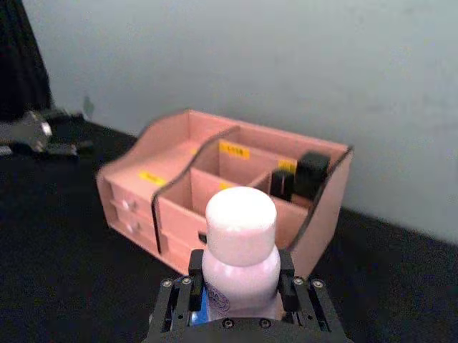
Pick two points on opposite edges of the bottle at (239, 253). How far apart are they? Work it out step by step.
Physical span ≈ 3.7 cm
Endpoints: (204, 253), (278, 253)
Apparent span = 278 - 204 = 74 px
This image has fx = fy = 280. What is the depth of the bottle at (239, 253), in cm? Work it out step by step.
Distance from the camera = focal length · physical span / apparent span = 280 · 3.7 / 74 = 14.0 cm
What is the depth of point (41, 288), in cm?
32.2
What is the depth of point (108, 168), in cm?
38.9
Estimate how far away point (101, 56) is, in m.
0.713
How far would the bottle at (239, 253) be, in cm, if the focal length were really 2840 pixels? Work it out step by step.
Distance from the camera = focal length · physical span / apparent span = 2840 · 3.7 / 74 = 142.0 cm
